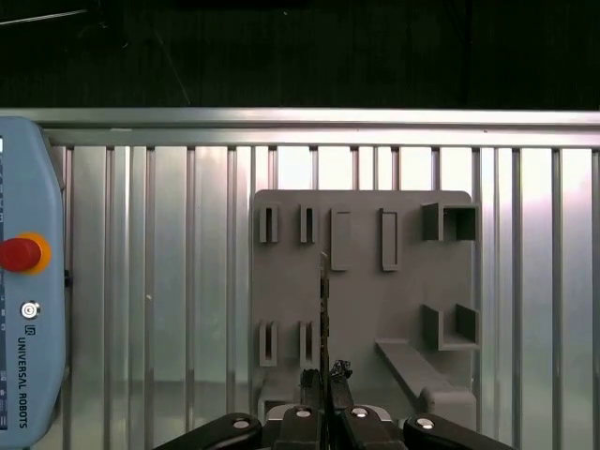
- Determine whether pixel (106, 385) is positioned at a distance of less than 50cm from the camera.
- yes
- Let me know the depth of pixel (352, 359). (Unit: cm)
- It's 34.9cm away.
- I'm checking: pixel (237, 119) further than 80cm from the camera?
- no
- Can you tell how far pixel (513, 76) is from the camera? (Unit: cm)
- About 113.2cm from the camera.
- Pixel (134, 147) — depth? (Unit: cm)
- The depth is 35.7cm.
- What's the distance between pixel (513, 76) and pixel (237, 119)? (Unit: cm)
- Close to 112.0cm.
